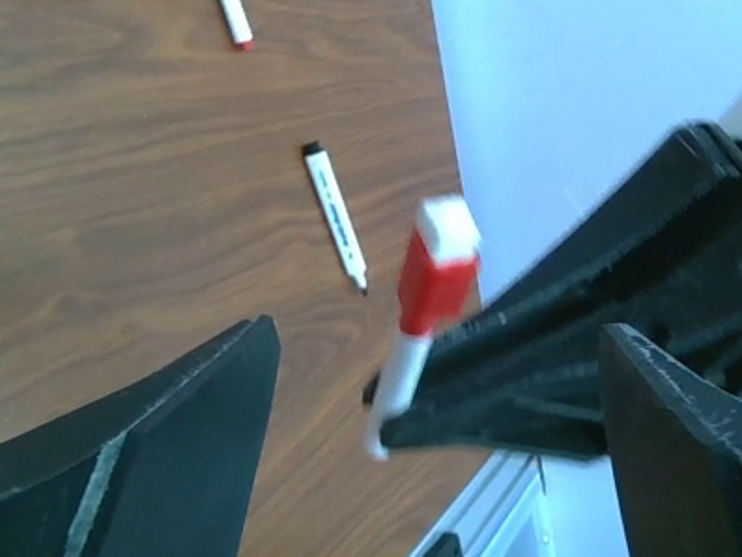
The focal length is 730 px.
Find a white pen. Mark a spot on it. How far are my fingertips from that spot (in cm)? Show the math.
Where the fingertips would meet: pixel (435, 341), depth ≈ 14.8 cm
White pen: pixel (316, 157), depth ≈ 46.4 cm
Ahead = object depth - fingertip depth = 46.4 - 14.8 = 31.6 cm
Right of the fingertips ≈ -9.3 cm
Down from the fingertips ≈ -6.5 cm
Straight-line distance = sqrt(ahead^2 + right^2 + down^2) = sqrt(31.6^2 + (-9.3)^2 + (-6.5)^2) = 33.6 cm
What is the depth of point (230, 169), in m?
0.41
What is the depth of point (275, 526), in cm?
41.0
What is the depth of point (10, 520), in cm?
6.3
